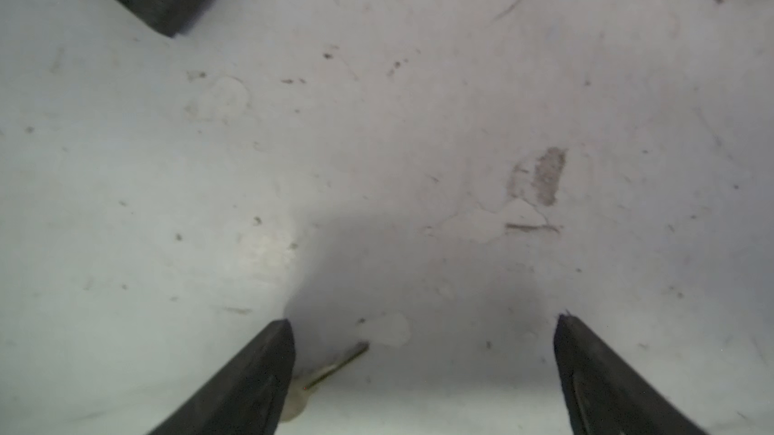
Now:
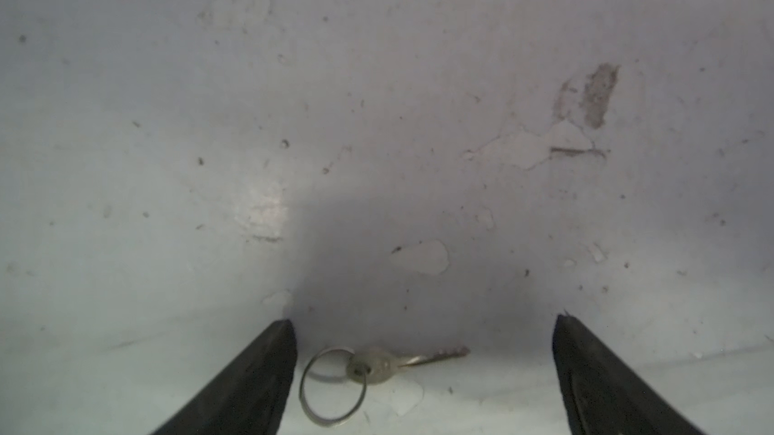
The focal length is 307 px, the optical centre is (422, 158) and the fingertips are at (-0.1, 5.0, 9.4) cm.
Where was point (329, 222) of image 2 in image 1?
[296, 294]
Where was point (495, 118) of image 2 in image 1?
[453, 196]
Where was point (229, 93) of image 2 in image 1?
[208, 176]
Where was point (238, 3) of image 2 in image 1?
[220, 98]
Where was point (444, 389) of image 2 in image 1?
out of view
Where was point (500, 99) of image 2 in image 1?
[456, 180]
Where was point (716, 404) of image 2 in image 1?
out of view
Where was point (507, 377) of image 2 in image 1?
out of view
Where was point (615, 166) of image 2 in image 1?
[569, 241]
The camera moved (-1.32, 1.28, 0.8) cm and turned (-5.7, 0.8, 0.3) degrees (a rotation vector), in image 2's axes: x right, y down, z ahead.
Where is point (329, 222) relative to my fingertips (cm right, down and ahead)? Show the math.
In image 1: (296, 294)
Lens distortion: small, but non-square pixels can throw off triangulation
Depth ≈ 9.3 cm
Right of the camera = (x − centre x) × depth / focal length = (329 − 422) × 9.3 / 307 = -2.8 cm
Down from the camera = (y − centre y) × depth / focal length = (222 − 158) × 9.3 / 307 = 1.9 cm
Offset = (right, down, depth) − fingertips = (-2.8, 1.9, 9.3) − (-0.1, 5.0, 9.4) = (-2.7, -3.1, -0.1) cm
Between the fingers? no
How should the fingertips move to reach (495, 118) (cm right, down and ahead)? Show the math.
In image 1: (453, 196)
Lens distortion: small, but non-square pixels can throw off triangulation
Depth ≈ 9.1 cm
Right of the camera = (x − centre x) × depth / focal length = (495 − 422) × 9.1 / 307 = 2.2 cm
Down from the camera = (y − centre y) × depth / focal length = (118 − 158) × 9.1 / 307 = -1.2 cm
Offset = (right, down, depth) − fingertips = (2.2, -1.2, 9.1) − (-0.1, 5.0, 9.4) = (2.3, -6.2, -0.3) cm
Between the fingers? no
